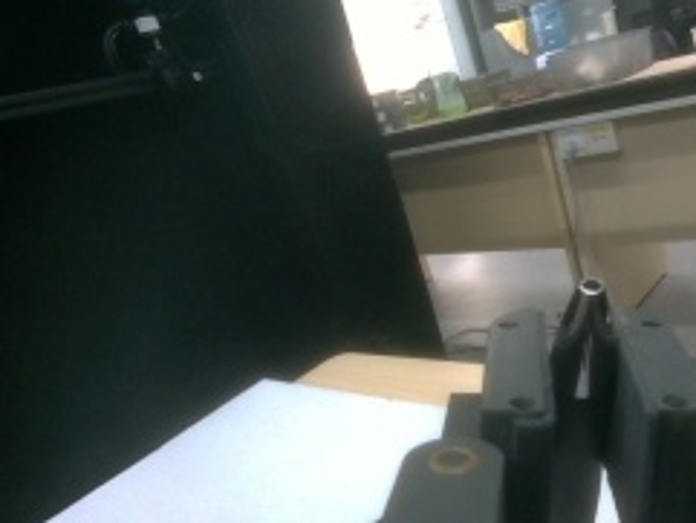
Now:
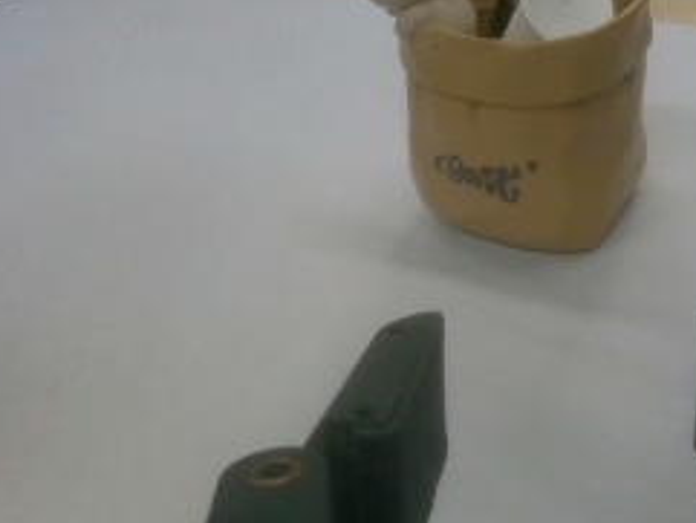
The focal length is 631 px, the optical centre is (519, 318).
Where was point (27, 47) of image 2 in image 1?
[219, 478]
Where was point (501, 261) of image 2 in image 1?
out of view
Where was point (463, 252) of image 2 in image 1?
out of view
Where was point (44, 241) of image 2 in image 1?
out of view
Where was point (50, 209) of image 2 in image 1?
out of view
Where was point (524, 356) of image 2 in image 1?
out of view
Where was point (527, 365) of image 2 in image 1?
out of view
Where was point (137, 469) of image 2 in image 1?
out of view
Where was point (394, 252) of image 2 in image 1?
out of view
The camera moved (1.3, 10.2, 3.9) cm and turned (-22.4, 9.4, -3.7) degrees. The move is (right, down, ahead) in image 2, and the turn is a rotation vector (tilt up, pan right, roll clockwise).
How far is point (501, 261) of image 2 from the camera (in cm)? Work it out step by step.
Same point in image 1: out of view, so can't triangulate
Depth by eye ≈ 22.5 cm
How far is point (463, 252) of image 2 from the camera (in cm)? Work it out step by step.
Same point in image 1: out of view, so can't triangulate
Depth by eye ≈ 23.0 cm
